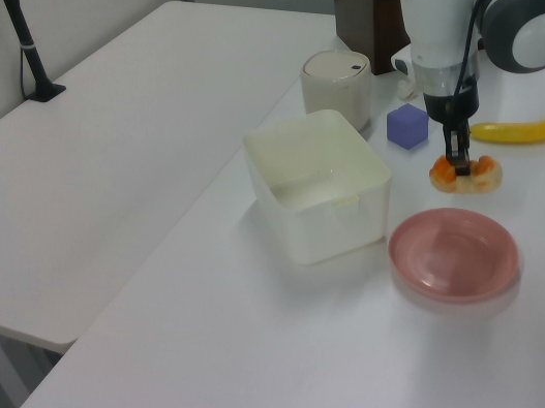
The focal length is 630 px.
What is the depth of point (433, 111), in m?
0.876
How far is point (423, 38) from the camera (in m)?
0.785
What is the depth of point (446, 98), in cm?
86.5
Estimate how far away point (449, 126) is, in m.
0.881
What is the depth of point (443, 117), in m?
0.873
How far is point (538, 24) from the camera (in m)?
0.683
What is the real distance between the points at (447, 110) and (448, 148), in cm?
9.0
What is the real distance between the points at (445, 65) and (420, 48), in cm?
3.9
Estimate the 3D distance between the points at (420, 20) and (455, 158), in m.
0.217
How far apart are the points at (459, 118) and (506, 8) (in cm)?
20.8
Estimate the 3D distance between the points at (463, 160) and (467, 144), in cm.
3.7
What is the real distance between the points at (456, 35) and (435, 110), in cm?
12.5
